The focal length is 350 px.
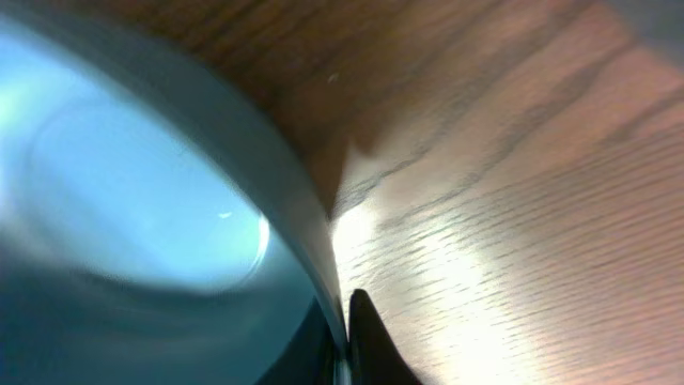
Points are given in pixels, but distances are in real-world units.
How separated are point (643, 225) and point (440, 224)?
0.243 feet

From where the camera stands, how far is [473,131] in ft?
0.368

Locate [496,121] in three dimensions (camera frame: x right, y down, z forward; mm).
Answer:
(50, -22, 110)

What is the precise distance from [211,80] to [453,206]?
9.3 cm

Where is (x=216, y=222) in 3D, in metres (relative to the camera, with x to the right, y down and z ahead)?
(-0.047, 0.012, 0.133)

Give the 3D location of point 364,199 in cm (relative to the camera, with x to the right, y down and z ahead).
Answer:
(1.0, 0.3, 12.8)

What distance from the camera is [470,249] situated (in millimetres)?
137

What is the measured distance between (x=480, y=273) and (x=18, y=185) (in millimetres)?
184

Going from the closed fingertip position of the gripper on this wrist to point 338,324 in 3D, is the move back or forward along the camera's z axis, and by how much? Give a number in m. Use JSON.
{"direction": "back", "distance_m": 0.020}

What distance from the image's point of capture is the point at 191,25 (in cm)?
10.1

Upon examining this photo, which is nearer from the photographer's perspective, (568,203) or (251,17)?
(251,17)

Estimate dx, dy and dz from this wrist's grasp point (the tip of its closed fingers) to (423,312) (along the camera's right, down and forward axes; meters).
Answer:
(0.039, 0.020, 0.062)

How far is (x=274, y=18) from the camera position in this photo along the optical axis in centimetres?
9.9

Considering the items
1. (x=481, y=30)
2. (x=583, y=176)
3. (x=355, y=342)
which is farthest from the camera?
(x=583, y=176)

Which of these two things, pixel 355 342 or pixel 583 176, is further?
pixel 583 176

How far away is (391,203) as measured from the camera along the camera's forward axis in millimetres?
128

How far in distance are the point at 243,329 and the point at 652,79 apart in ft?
0.540

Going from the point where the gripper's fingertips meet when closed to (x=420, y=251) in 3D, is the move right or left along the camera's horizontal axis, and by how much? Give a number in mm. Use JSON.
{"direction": "right", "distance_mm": 33}

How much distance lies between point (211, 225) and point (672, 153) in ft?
0.531

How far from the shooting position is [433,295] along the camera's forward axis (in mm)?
151

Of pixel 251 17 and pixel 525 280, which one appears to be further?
pixel 525 280

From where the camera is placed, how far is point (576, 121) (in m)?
0.109

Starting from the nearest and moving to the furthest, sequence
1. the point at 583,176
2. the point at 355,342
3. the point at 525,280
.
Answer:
the point at 355,342, the point at 583,176, the point at 525,280

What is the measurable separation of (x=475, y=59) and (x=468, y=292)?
0.096m

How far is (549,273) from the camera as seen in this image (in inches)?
5.54

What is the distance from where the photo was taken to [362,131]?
0.114 m

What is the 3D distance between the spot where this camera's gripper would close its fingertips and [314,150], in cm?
5.5
